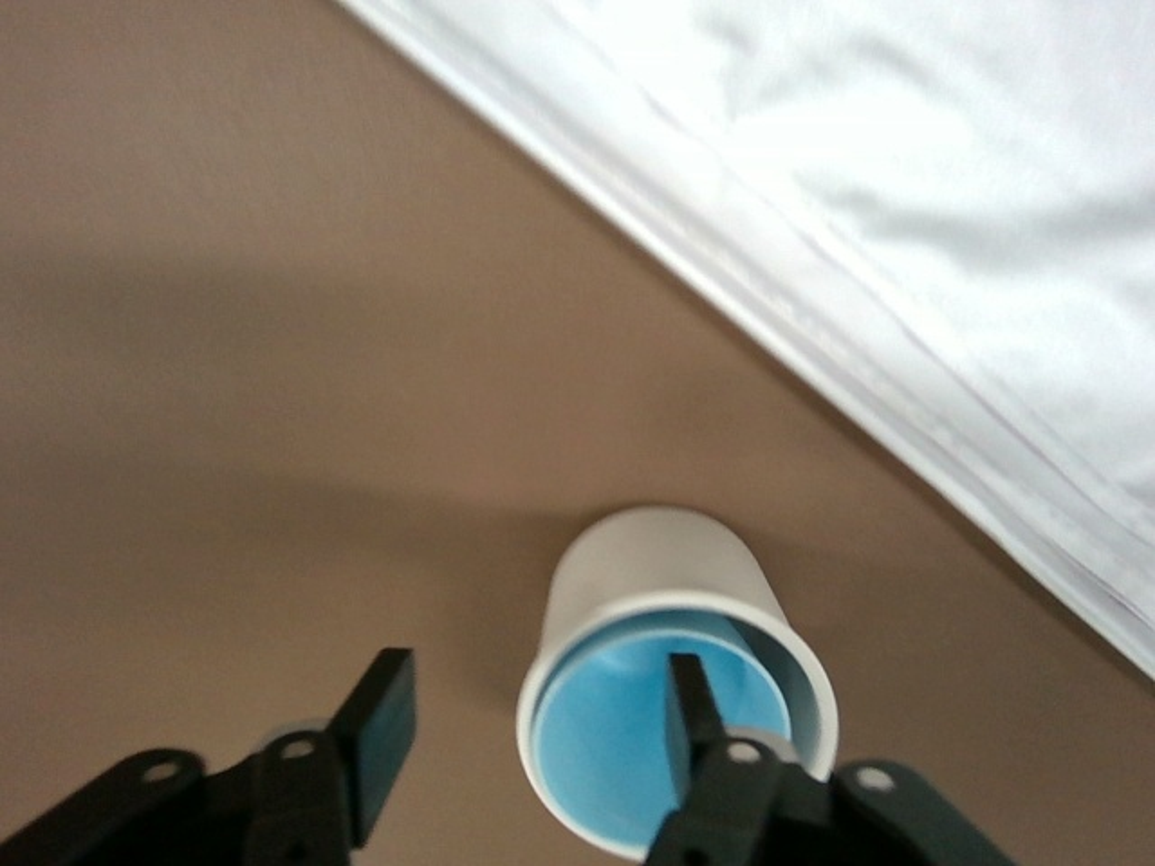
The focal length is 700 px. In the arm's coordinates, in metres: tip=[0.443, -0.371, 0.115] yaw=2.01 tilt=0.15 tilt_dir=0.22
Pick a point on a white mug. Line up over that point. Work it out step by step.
White mug: at (659, 560)
Going straight down, the gripper lands at: (552, 620)
Error right in the image: about 0.033 m
Error up in the image: about 0.009 m
Image right, in the arm's axes = (cos(yaw), sin(yaw)) = (cos(2.01), sin(2.01)) = (-0.425, 0.905)
Image up, in the arm's axes = (-sin(yaw), cos(yaw)) = (-0.905, -0.425)
Move = error right * image right + error up * image up = 0.033 * (-0.425, 0.905) + 0.009 * (-0.905, -0.425) = (-0.022, 0.026) m
Goal = tip + move = (0.443, -0.371) + (-0.022, 0.026) = (0.421, -0.345) m
Length of the move = sqrt((-0.022)^2 + 0.026^2) = 0.034 m
Already lined up (within 0.02 m)? 0.034 >= 0.02, so no
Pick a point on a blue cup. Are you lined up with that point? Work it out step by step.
Blue cup: at (605, 749)
Going straight down, the gripper lands at: (552, 620)
Error right in the image: about 0.015 m
Error up in the image: about -0.060 m
Image right, in the arm's axes = (cos(yaw), sin(yaw)) = (cos(2.01), sin(2.01)) = (-0.425, 0.905)
Image up, in the arm's axes = (-sin(yaw), cos(yaw)) = (-0.905, -0.425)
Move = error right * image right + error up * image up = 0.015 * (-0.425, 0.905) + (-0.060) * (-0.905, -0.425) = (0.048, 0.039) m
Goal = tip + move = (0.443, -0.371) + (0.048, 0.039) = (0.491, -0.332) m
Length of the move = sqrt(0.048^2 + 0.039^2) = 0.062 m
Lined up (within 0.02 m)? 0.062 >= 0.02, so no
